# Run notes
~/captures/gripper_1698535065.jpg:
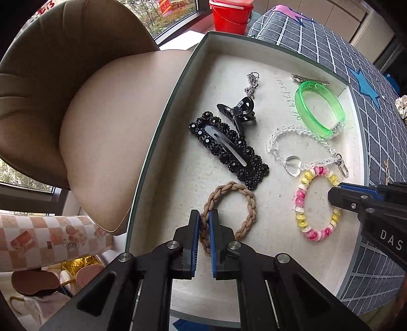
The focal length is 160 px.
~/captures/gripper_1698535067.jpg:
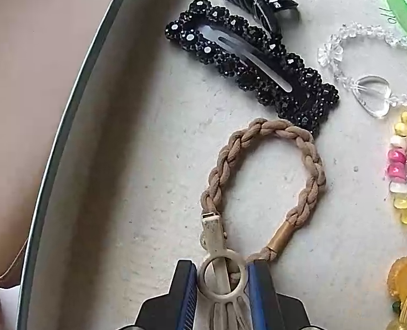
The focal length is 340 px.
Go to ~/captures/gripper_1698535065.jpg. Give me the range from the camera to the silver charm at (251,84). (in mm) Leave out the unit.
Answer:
149
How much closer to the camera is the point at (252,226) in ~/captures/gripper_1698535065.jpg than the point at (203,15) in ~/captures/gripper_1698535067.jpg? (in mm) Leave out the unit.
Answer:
21
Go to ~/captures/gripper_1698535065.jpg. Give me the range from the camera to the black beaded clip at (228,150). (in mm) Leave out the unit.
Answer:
133
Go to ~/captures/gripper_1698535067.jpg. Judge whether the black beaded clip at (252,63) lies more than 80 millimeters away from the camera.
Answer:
Yes
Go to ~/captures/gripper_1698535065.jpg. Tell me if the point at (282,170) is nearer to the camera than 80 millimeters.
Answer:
No
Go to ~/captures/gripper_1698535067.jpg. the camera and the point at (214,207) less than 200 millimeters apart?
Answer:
Yes
